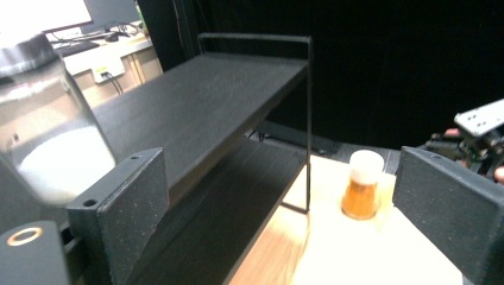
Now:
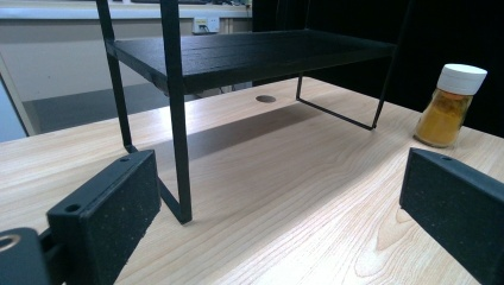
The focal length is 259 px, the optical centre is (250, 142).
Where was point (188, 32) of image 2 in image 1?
[91, 83]
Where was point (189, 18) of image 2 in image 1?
[87, 70]
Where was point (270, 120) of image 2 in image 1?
hidden
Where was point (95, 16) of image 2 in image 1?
out of view
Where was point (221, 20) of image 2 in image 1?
[123, 59]
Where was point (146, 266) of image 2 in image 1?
out of view
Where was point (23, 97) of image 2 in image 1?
out of view
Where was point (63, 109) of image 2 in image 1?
out of view
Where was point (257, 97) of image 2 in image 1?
hidden
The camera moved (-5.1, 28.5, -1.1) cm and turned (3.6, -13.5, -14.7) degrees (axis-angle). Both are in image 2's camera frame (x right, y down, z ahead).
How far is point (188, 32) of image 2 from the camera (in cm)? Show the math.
In image 1: (91, 83)
Lens distortion: small
Without the rotation = (91, 83) rotated by (-3.6, 13.5, 14.7) degrees = (182, 78)
Parallax in y = 78 - 32 = 46 px
Pixels from centre = 78 - 142 = -64 px
Depth = (focal length * move down - pixels from centre * move ahead) / parallax = (259 * 28.5 - (-64) * (-1.1)) / 46 = (7381.5 - 70.4) / 46 = 7311.1 / 46 = 158.9 cm
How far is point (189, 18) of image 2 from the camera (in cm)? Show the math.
In image 1: (87, 70)
Lens distortion: small
Without the rotation = (87, 70) rotated by (-3.6, 13.5, 14.7) degrees = (182, 66)
Parallax in y = 66 - 18 = 48 px
Pixels from centre = 66 - 142 = -76 px
Depth = (focal length * move down - pixels from centre * move ahead) / parallax = (259 * 28.5 - (-76) * (-1.1)) / 48 = (7381.5 - 83.6) / 48 = 7297.9 / 48 = 152.0 cm
